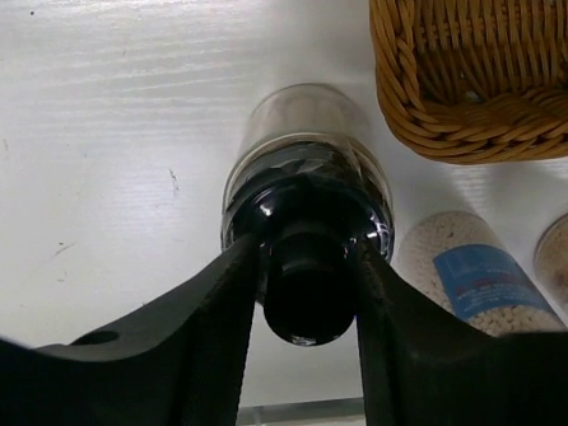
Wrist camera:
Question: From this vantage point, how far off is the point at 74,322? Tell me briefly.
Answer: Roughly 31.1 centimeters.

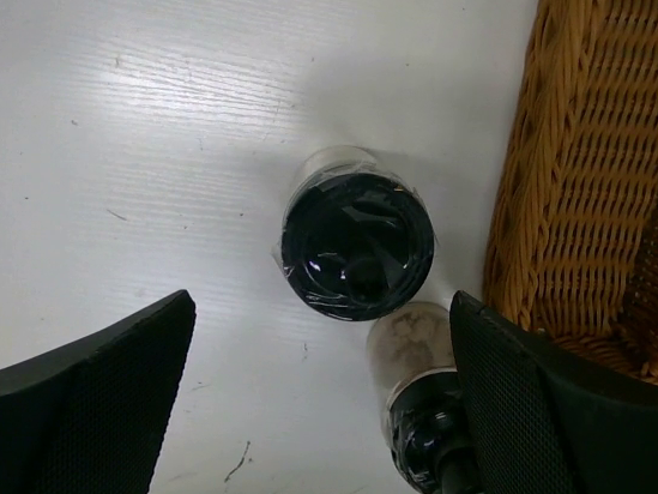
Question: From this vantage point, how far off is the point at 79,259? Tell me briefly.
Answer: Roughly 29.4 centimeters.

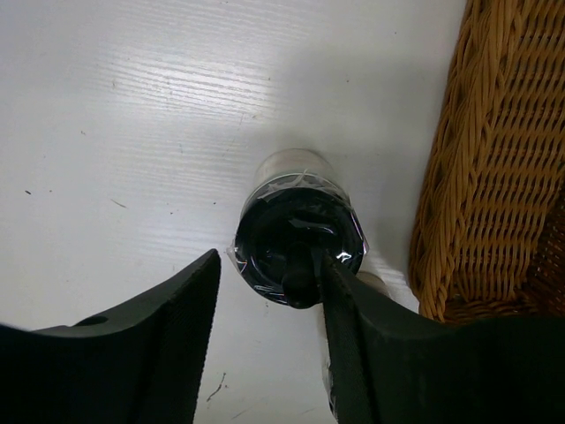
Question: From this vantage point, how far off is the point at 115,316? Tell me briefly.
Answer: Roughly 7.8 centimeters.

